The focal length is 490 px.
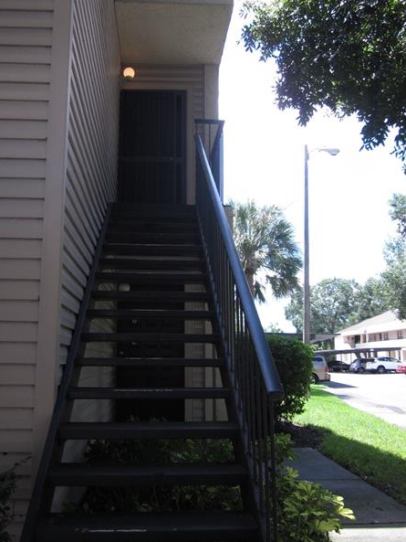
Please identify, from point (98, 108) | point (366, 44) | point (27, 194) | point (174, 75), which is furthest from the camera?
point (174, 75)

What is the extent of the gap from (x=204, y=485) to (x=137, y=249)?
2.51 meters

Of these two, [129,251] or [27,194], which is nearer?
[27,194]

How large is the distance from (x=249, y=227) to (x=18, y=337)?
603 inches

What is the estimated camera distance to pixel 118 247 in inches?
185

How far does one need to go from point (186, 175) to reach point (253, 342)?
4.42 m

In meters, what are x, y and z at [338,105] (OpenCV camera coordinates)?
(1.93, -2.37, 7.04)

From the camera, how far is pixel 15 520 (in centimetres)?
258

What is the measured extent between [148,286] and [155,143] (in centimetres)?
202

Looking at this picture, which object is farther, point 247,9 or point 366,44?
point 247,9

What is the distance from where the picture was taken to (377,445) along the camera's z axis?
7.22 meters

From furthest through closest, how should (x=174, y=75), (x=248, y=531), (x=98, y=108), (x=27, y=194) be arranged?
1. (x=174, y=75)
2. (x=98, y=108)
3. (x=27, y=194)
4. (x=248, y=531)

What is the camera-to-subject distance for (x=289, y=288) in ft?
59.0

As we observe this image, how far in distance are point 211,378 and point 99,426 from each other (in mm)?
3262

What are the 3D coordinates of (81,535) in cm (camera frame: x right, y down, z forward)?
(-58, 125, 234)

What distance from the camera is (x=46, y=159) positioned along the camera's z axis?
2.90 meters

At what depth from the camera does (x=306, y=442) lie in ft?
24.6

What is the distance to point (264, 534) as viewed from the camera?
240cm

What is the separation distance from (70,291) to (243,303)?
1.23m

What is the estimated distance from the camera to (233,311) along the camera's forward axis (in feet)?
10.3

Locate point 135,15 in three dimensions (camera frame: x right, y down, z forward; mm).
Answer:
(-801, -3016, 5745)

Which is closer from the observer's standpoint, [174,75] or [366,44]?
[366,44]

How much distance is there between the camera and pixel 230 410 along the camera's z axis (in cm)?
317
